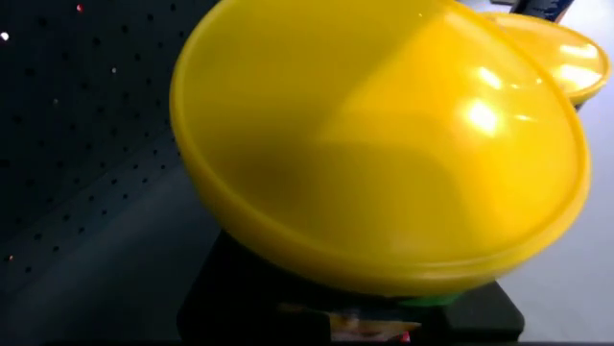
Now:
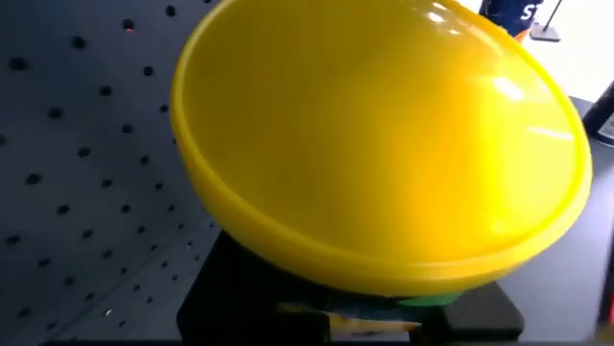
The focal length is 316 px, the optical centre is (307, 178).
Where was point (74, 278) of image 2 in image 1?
[64, 163]
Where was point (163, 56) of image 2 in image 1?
out of view
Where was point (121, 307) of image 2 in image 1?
[102, 196]
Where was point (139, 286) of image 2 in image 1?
[116, 181]
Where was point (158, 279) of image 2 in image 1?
[131, 177]
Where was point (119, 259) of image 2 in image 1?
[98, 154]
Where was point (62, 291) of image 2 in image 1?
[56, 173]
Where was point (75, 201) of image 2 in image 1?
[62, 98]
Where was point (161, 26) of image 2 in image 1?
out of view
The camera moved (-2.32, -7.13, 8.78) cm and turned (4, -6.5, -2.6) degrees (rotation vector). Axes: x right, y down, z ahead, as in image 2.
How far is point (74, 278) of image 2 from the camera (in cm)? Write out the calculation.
In image 1: (64, 163)
Lens distortion: small
With the camera's turn undone = (64, 163) rotated by (-4, 6.5, 2.6) degrees = (117, 176)
Parallax in y = 176 - 278 = -102 px
Pixels from centre = 176 - 178 = -2 px
Depth = (focal length × move down - pixels from centre × move ahead) / parallax = (316 × (-7.13) - (-2) × 8.78) / (-102) = (-2253.08 - (-17.56)) / (-102) = -2235.52 / (-102) = 21.9 cm
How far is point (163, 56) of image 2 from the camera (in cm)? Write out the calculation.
In image 1: out of view, so can't triangulate
Depth ≈ 20.3 cm
